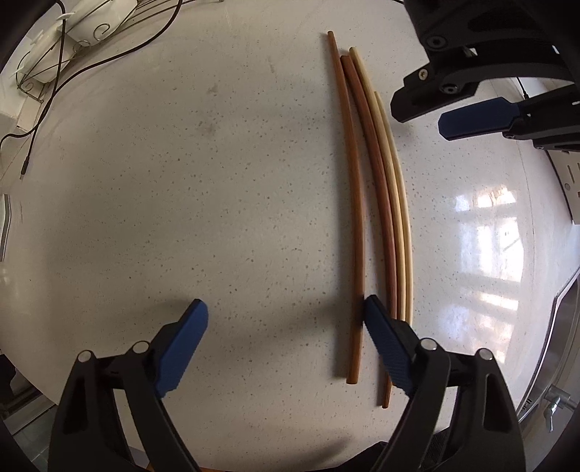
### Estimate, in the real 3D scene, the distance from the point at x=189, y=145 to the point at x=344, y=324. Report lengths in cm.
Best guess: 14.4 cm.

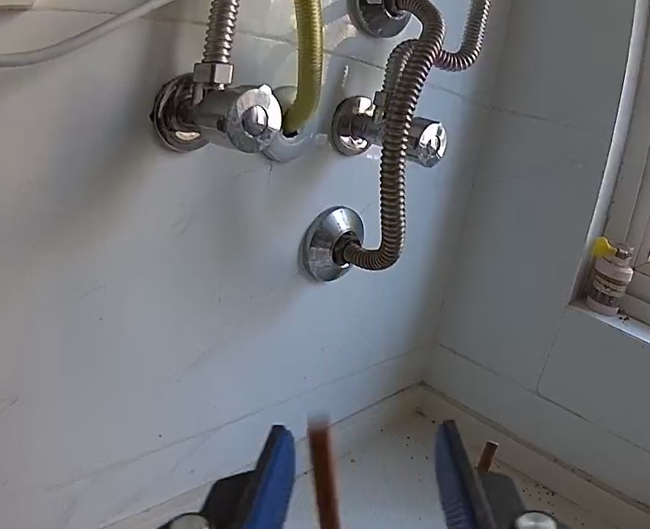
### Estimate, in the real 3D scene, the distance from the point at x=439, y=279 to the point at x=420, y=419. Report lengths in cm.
Best guess: 18.9 cm.

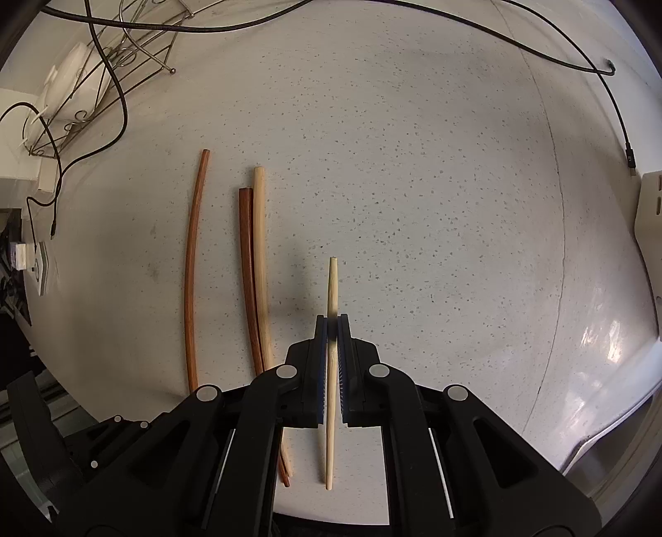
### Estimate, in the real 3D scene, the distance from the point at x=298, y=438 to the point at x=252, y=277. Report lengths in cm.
Best guess: 12.7 cm.

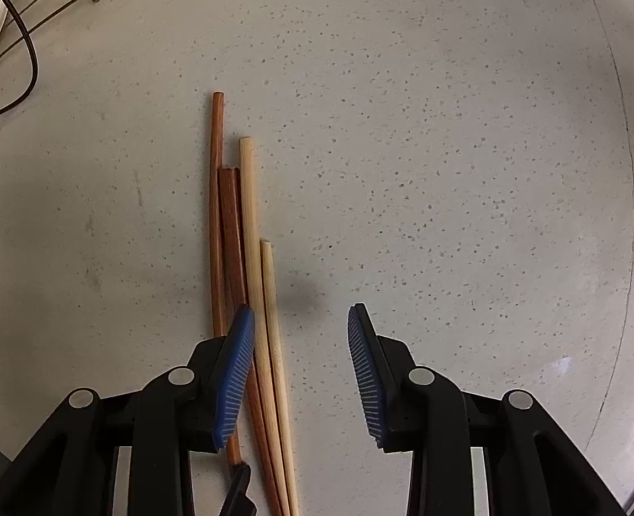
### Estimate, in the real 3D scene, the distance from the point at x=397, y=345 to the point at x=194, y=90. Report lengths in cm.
Best guess: 14.0 cm.

